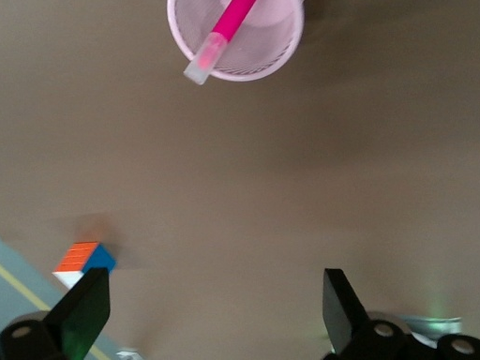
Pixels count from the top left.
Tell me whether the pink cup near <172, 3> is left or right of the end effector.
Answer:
left
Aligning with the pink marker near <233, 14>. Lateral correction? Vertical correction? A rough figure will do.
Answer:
1 cm to the right and 14 cm up
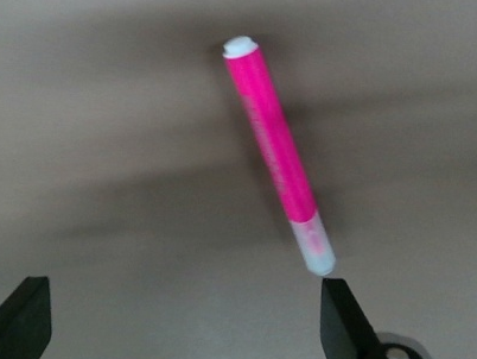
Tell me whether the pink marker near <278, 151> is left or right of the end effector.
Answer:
right
